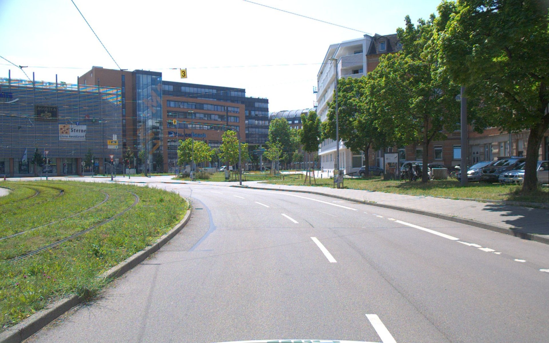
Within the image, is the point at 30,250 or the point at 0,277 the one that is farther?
the point at 30,250

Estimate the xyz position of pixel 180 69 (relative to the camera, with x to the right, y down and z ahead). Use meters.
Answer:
(-4.48, -4.32, 21.07)

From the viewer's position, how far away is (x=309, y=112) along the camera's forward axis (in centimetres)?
4011

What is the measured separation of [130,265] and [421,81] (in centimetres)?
2895

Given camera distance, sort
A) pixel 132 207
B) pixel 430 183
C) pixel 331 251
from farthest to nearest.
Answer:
pixel 430 183 > pixel 132 207 > pixel 331 251

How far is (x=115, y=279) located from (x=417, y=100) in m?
24.7

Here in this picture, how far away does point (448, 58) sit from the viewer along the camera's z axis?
13523 millimetres

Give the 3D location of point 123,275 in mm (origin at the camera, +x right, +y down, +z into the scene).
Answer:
(-1958, 1275, 5792)

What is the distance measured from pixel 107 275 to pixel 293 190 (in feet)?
90.9

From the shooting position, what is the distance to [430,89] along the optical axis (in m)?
28.0

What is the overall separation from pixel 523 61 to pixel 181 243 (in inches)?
432

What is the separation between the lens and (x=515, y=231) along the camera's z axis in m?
11.5

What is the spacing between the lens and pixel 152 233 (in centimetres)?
984

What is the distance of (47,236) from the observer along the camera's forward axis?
9.17 meters

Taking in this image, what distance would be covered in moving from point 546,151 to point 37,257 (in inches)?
1865

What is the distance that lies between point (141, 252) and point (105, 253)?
72 cm

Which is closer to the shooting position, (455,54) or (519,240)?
(519,240)

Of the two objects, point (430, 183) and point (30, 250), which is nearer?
point (30, 250)

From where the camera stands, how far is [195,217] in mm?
14837

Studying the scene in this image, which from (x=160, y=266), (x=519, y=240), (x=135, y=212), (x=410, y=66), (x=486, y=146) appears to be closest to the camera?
(x=160, y=266)

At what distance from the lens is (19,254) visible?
24.3 ft

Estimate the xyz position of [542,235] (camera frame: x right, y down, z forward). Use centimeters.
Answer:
(598, 146, 1048)

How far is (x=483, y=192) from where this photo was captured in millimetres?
20542
